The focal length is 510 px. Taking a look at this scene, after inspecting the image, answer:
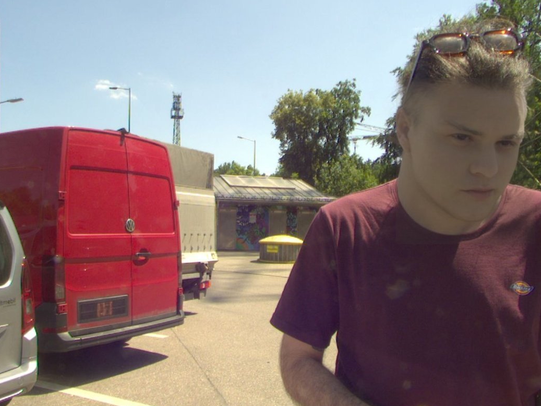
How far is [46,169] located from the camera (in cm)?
476

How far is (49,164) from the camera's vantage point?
4760 millimetres

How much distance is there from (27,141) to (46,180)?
0.56m

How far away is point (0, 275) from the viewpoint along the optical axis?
11.4 ft

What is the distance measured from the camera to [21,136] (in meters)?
5.06

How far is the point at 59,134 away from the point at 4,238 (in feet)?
4.92

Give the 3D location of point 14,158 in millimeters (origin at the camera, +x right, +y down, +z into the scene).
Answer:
(-2833, -457, 5040)

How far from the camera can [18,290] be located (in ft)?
11.8

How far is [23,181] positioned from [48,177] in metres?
0.42

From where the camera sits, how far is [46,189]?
4.71m

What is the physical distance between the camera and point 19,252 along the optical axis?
12.1 feet

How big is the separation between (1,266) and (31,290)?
0.31 m

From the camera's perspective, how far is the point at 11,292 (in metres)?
3.54

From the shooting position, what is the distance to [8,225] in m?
3.63

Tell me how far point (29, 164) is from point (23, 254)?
1469mm

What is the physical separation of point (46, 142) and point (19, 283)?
1.70 meters

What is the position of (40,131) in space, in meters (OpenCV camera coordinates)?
(-2.48, -0.70, 4.93)

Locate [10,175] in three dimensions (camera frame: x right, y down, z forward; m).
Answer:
(-2.86, -0.29, 5.01)
